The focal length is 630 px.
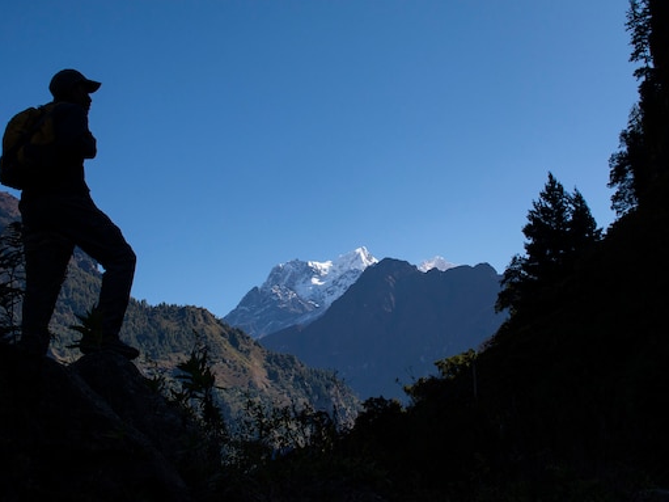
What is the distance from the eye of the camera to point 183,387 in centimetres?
452

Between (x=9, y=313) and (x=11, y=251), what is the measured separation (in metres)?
0.97

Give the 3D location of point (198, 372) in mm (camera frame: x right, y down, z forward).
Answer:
(-944, 846, 4367)

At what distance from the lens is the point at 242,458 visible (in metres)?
4.61

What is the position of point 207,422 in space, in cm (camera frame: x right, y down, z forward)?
(-94, 128, 468)

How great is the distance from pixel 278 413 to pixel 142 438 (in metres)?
2.27

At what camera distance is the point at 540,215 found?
31649mm

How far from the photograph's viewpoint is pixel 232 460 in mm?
4536

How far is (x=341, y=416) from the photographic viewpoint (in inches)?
298

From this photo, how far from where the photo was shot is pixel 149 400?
466 centimetres

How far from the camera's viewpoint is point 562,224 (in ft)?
102

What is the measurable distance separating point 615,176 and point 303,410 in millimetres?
50974

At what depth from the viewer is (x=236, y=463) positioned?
4496 millimetres

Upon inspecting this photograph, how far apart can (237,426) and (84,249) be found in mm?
2034

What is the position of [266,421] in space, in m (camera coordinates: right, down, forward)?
(-0.60, 1.50, 5.55)

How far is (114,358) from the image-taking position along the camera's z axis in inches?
191

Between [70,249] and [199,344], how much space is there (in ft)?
4.78
